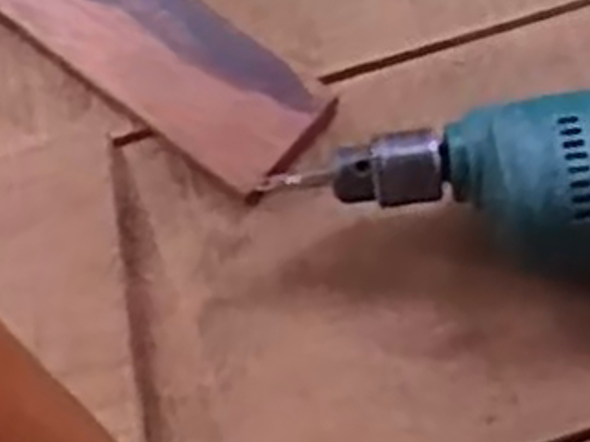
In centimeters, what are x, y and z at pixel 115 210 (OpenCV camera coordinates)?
(-7.9, -0.4, 62.1)

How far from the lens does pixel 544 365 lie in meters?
0.58

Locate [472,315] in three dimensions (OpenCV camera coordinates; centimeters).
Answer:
(7.9, 4.2, 58.9)

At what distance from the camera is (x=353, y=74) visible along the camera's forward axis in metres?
0.64

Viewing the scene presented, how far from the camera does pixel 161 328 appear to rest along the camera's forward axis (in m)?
0.61

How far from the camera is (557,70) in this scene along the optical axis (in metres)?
0.63

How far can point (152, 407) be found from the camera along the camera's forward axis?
0.59m

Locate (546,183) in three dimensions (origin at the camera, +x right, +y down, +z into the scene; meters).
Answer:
(0.103, -0.016, 0.544)

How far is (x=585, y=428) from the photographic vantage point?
0.56m

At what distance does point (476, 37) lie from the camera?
0.64 m

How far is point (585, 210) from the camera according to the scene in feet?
1.77

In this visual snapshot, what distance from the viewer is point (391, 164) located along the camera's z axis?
569 mm

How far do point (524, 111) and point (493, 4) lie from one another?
0.325 feet

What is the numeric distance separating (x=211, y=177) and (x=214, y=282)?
50mm
